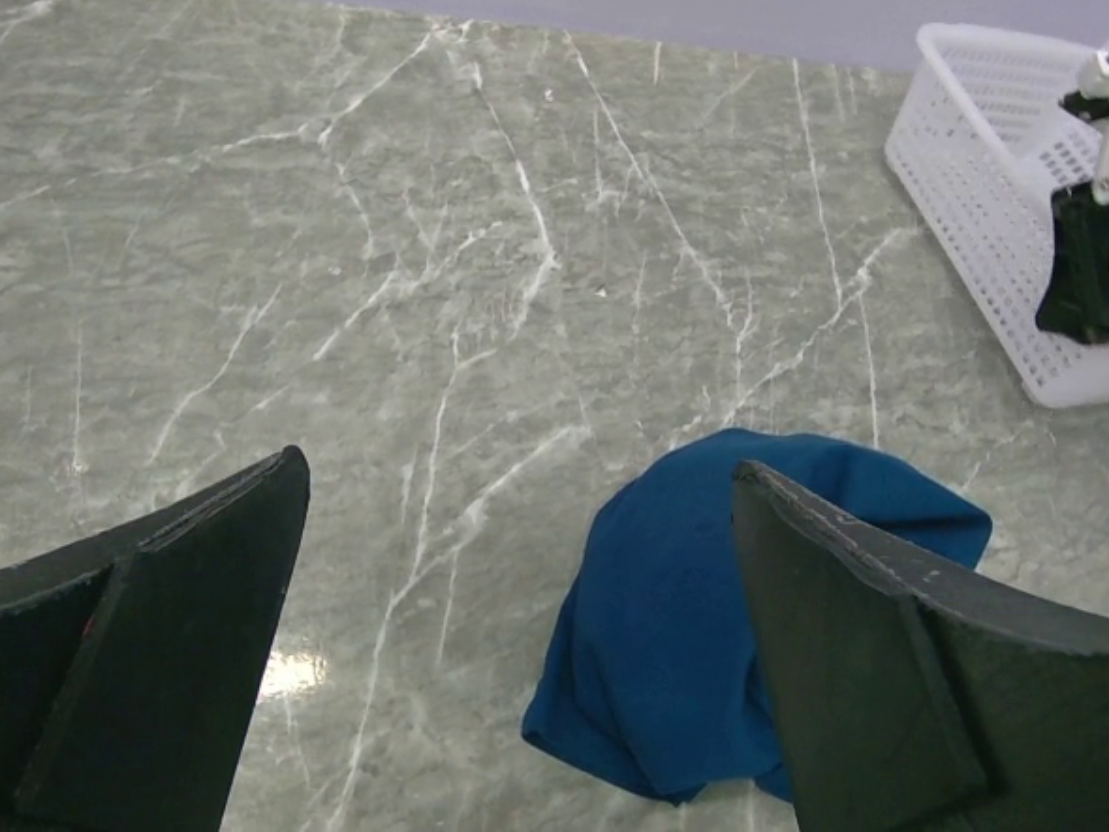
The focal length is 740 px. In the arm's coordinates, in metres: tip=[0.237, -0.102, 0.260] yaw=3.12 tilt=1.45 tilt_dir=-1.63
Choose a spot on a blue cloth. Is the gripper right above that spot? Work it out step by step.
Blue cloth: pixel (651, 699)
Where the gripper would land: (393, 687)
Gap right in the picture ≈ 0.107 m
Gap up in the picture ≈ -0.009 m
Picture right, in the arm's axes = (cos(yaw), sin(yaw)) = (cos(3.12), sin(3.12)) = (-1.000, 0.022)
Picture up, in the arm's axes = (-sin(yaw), cos(yaw)) = (-0.022, -1.000)
Move = gap right × picture right + gap up × picture up = 0.107 × (-1.000, 0.022) + (-0.009) × (-0.022, -1.000) = (-0.107, 0.011) m
Goal = tip + move = (0.237, -0.102) + (-0.107, 0.011) = (0.130, -0.091) m
Distance to move = √((-0.107)² + 0.011²) = 0.108 m
Lined up (within 0.02 m)? 0.108 ≥ 0.02, so no
